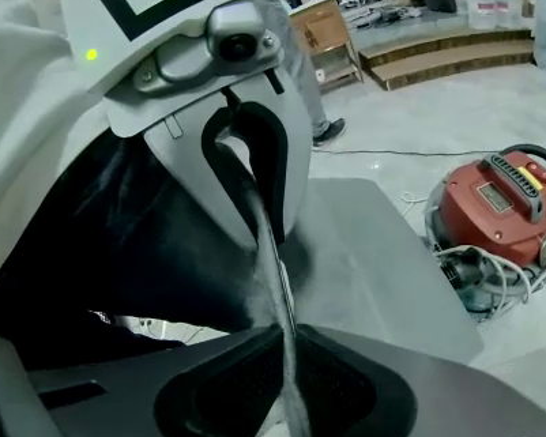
[request] Hey, which is nearer the camera, point (387, 142) or point (245, 48)?
[reply] Point (245, 48).
[request] In this picture, how far from the camera is point (399, 146)? (in meters)
[reply] 0.956 m.
[request] Which is closest to the camera between point (391, 191) and point (477, 219)?
[reply] Point (477, 219).
